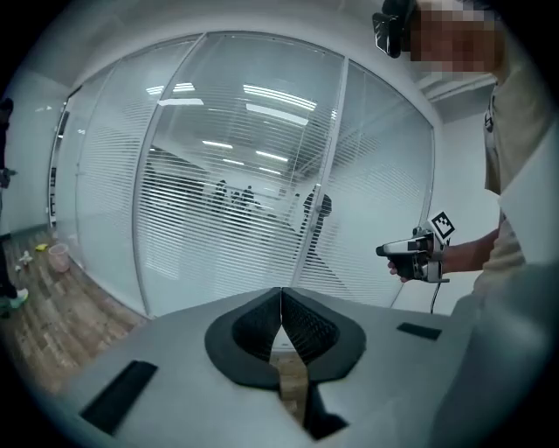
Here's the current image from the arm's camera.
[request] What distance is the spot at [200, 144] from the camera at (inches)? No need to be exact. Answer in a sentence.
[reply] Looking through the camera, the spot at [200, 144] is about 23 inches away.
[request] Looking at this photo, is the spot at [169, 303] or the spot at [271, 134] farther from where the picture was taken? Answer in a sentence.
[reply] Between the spot at [271, 134] and the spot at [169, 303], the one that lies farther from the camera is the spot at [169, 303].
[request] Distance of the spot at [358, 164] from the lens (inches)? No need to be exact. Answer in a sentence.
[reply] The spot at [358, 164] sits 27 inches from the camera.
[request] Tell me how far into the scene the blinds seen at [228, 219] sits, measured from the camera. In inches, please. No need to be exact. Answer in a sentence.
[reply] Looking through the camera, the blinds seen at [228, 219] is about 26 inches away.
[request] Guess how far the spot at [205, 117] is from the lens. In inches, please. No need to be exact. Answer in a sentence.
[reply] From the lens, the spot at [205, 117] is about 22 inches away.
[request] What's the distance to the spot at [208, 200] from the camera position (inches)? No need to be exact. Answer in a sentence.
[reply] The spot at [208, 200] sits 25 inches from the camera.
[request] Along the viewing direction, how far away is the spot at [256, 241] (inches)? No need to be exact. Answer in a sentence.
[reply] From the lens, the spot at [256, 241] is about 28 inches away.
